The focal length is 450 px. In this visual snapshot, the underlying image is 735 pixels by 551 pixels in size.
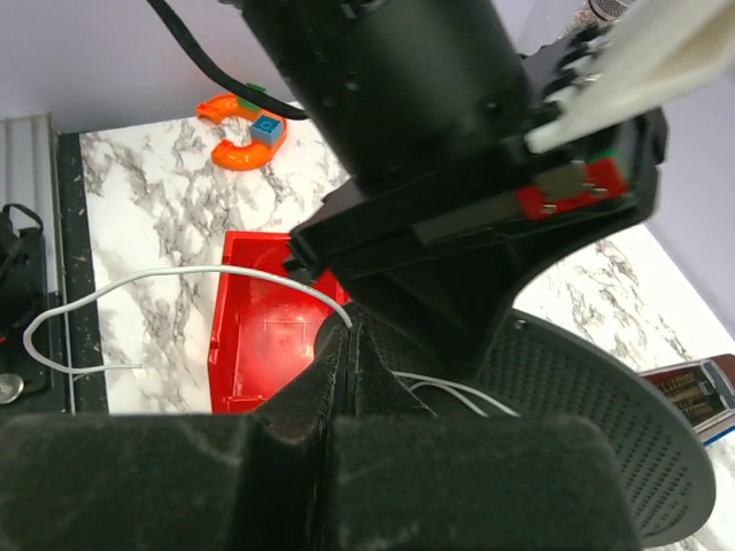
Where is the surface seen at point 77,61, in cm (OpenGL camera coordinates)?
(-36.6, 27.1, -55.6)

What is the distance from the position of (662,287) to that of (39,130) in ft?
2.794

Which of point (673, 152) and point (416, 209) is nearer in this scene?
point (416, 209)

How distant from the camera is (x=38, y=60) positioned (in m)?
0.541

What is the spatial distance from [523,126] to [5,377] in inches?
20.62

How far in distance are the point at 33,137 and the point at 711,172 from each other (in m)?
0.864

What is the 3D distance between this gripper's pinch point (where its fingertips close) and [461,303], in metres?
0.040

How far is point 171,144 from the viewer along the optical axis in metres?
0.609

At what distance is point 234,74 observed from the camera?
0.635 metres

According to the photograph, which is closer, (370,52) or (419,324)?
(370,52)

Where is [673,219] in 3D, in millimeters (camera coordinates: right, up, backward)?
(414, 79, -609)

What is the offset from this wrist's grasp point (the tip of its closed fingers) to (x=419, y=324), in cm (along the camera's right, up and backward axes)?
(2.5, 0.2, -2.7)

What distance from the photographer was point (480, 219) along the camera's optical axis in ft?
0.343

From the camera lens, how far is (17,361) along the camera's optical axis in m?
0.436

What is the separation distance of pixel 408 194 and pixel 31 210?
54.4cm

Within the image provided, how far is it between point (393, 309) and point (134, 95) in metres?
0.618

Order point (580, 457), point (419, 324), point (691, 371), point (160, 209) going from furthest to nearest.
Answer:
1. point (160, 209)
2. point (691, 371)
3. point (419, 324)
4. point (580, 457)

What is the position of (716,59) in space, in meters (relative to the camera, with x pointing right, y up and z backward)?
(0.053, 0.033, -0.068)

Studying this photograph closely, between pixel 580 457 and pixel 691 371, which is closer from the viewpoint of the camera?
pixel 580 457

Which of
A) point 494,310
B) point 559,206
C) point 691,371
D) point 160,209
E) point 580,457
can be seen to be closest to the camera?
point 580,457

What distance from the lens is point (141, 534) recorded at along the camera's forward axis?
0.029 meters

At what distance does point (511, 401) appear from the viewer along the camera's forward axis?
0.647 ft

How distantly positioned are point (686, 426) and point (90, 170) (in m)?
0.654

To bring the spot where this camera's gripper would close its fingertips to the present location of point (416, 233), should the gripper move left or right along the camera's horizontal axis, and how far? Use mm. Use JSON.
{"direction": "right", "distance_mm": 18}

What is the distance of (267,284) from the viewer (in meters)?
0.514

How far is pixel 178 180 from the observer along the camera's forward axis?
0.578 metres

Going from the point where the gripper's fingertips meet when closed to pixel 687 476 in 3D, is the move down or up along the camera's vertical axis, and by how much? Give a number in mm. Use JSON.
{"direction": "down", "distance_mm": 59}
